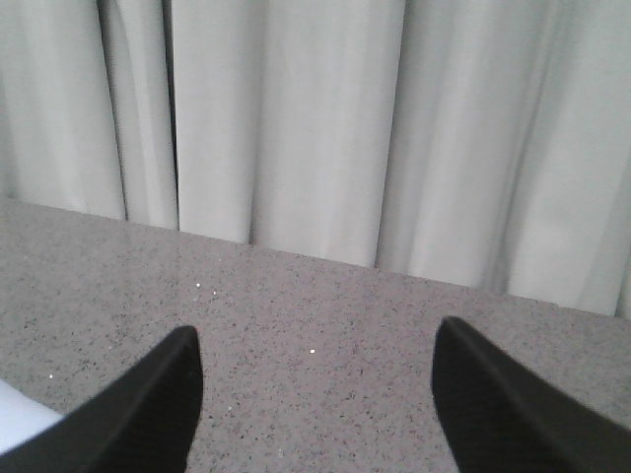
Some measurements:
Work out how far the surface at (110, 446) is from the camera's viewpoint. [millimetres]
Somewhere near 68 millimetres.

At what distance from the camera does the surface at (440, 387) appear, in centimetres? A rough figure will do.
That's 11 centimetres.

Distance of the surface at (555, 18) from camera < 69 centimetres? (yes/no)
Yes

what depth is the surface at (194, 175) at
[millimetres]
Close to 609 millimetres.

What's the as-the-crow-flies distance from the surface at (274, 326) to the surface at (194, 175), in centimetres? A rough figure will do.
Just about 23 centimetres.

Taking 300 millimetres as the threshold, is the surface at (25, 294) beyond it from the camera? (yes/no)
Yes

